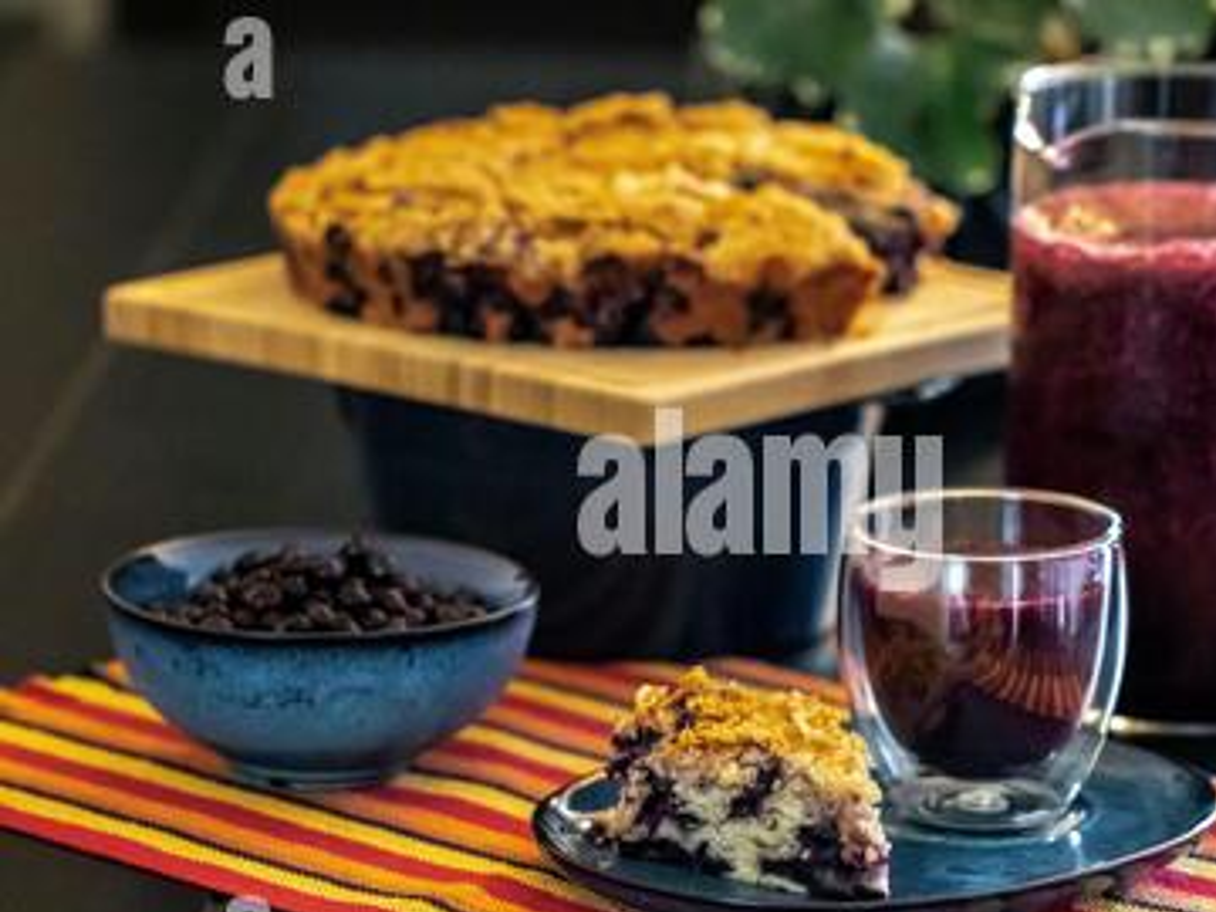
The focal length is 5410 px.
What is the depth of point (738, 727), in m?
1.609
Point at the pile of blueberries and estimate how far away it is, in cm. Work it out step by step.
Location: (319, 596)
Opposite edges: (153, 606), (488, 606)
Apparent span = 488 − 153 = 335 px
True span ≈ 10.7 cm
Distance from the camera = focal length × true span ÷ apparent span = 5410 × 10.7 ÷ 335 = 172.8 cm
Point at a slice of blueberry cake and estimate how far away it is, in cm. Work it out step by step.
Location: (748, 788)
Opposite edges: (613, 738), (886, 839)
Apparent span = √((886 − 613)² + (839 − 738)²) = 291 px
True span ≈ 8.6 cm
Distance from the camera = focal length × true span ÷ apparent span = 5410 × 8.6 ÷ 291 = 159.9 cm
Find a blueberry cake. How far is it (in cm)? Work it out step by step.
Location: (609, 224)
Opposite edges: (278, 224), (954, 224)
Apparent span = 954 − 278 = 676 px
True span ≈ 23.4 cm
Distance from the camera = focal length × true span ÷ apparent span = 5410 × 23.4 ÷ 676 = 187.3 cm
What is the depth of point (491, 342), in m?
1.862
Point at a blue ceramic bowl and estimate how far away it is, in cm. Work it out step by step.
Location: (319, 673)
Opposite edges: (119, 656), (515, 667)
Apparent span = √((515 − 119)² + (667 − 656)²) = 396 px
True span ≈ 12.5 cm
Distance from the camera = focal length × true span ÷ apparent span = 5410 × 12.5 ÷ 396 = 170.8 cm
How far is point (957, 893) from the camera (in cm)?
158.9
